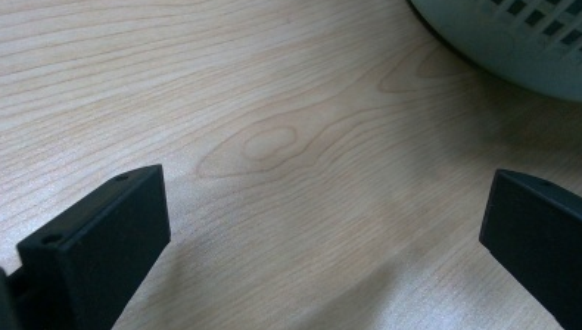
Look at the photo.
1. Please compute the straight-line distance between the pale latticed basket at 526,34 and point 214,243.
17.4 centimetres or so.
2. which of point 516,214 and the pale latticed basket at 526,34 does the camera see from farther away
I'd go with the pale latticed basket at 526,34.
3. depth of point 33,183
It's about 10.9 centimetres away.
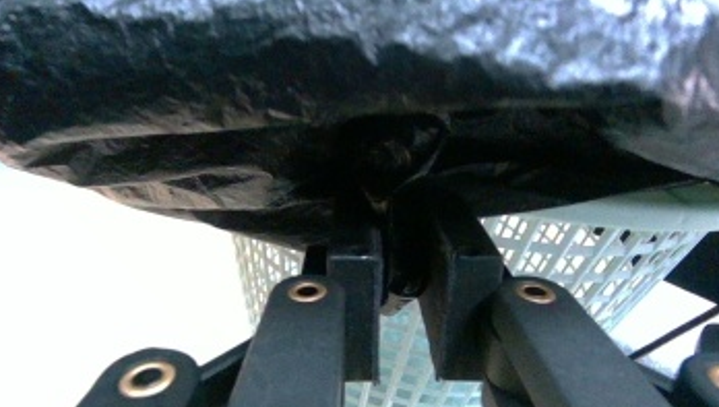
4. Please compute the straight-line distance between point 432,308 and point 215,333.
32.7 centimetres or so.
5. which of point 215,333 and point 166,7 does the camera see from farther away
I'd go with point 215,333.
6. depth of point 67,327
It's about 35.4 centimetres away.
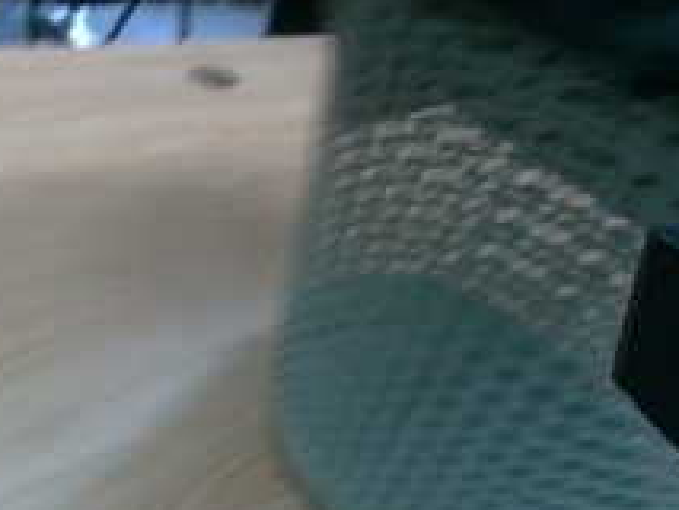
7. Please compute the straight-line distance between point 438,250 and point 116,237.
26.5 centimetres or so.
8. which of point 218,371 and point 428,87 does the camera see from farther away
I'd go with point 218,371.
9. depth of point 116,237
It's about 42.5 centimetres away.
